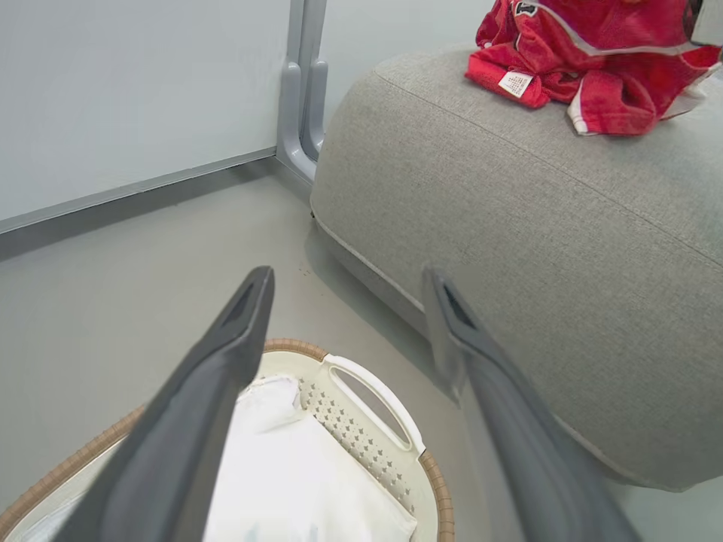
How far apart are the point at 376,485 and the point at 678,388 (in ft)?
0.94

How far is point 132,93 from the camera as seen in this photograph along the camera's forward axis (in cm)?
50.4

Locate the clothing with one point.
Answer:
[600,45]

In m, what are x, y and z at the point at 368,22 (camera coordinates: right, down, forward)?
(0.015, -0.500, 0.740)

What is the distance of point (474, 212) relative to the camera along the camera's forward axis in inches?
15.20

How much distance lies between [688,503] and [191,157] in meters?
0.94

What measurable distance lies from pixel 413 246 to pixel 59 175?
20.12 inches

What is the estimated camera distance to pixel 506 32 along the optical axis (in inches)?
16.27

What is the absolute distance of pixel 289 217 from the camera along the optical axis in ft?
2.41

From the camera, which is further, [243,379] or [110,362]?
[110,362]

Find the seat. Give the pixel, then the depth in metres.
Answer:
(570, 264), 0.344 metres

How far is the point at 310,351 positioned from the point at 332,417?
86 mm

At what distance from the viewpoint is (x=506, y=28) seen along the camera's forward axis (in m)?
0.41

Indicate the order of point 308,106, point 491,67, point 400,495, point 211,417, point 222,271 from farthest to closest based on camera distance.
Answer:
point 308,106 → point 222,271 → point 491,67 → point 400,495 → point 211,417

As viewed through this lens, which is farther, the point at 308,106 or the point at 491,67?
the point at 308,106

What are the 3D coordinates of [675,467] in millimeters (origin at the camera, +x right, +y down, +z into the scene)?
(314, 197, 356)

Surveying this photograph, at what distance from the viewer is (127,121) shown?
519mm

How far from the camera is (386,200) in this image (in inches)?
17.78

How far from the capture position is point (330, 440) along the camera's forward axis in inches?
15.43
